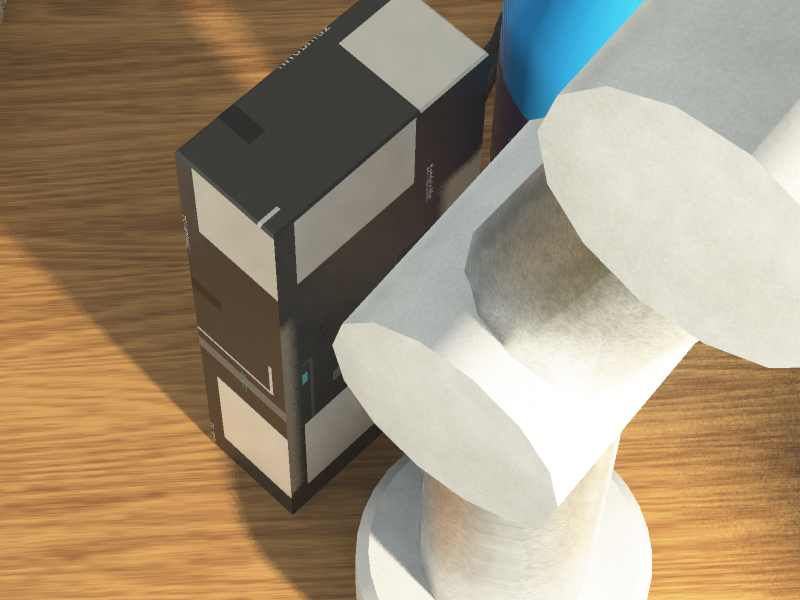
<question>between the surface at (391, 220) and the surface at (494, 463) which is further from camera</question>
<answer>surface at (391, 220)</answer>
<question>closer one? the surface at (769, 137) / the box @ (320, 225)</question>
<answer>surface at (769, 137)</answer>
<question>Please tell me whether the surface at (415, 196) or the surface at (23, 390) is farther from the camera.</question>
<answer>surface at (23, 390)</answer>
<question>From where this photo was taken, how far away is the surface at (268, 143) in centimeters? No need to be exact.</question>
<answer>63</answer>
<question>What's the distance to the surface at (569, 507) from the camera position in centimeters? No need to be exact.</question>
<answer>64</answer>
